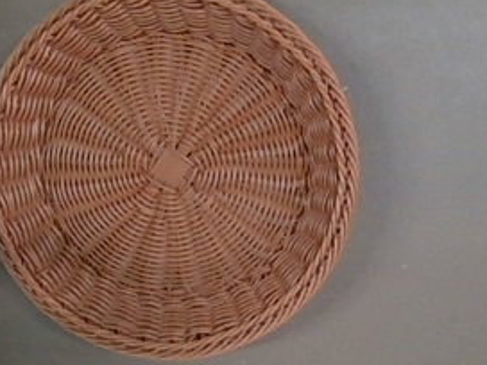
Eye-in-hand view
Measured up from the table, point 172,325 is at 3.3 centimetres.
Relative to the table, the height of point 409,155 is 0.0 centimetres.
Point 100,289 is 2.2 centimetres above the table.
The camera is 57.6 centimetres above the table.
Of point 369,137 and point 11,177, point 369,137 is lower.
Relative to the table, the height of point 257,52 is 2.2 centimetres.
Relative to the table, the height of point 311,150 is 2.1 centimetres.
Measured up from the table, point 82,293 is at 3.3 centimetres.
